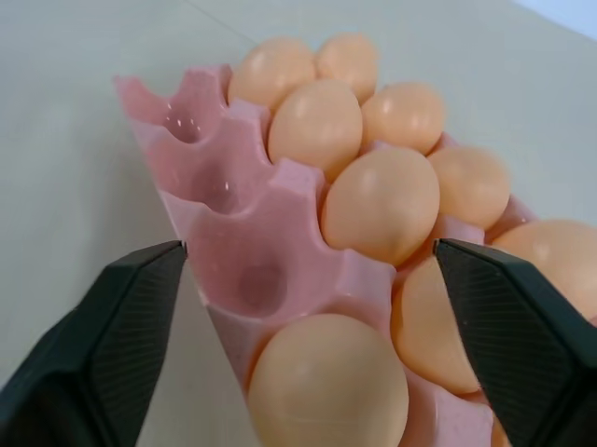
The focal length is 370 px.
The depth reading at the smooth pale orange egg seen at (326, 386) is eighty-eight millimetres.
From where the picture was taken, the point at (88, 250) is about one hundred fifty-seven millimetres away.
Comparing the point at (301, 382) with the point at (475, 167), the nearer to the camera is the point at (301, 382).
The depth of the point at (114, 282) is seventy millimetres.
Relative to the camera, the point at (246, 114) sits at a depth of one hundred fifty-seven millimetres.
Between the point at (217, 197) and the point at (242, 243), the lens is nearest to the point at (242, 243).
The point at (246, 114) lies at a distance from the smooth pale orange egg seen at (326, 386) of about one hundred fourteen millimetres.
